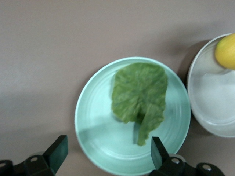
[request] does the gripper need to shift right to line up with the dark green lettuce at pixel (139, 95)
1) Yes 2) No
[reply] 1
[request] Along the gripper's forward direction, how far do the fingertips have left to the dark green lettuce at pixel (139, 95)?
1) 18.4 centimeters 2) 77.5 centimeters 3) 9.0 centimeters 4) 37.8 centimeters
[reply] 3
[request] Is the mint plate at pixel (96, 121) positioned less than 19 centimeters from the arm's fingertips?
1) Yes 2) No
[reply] 1
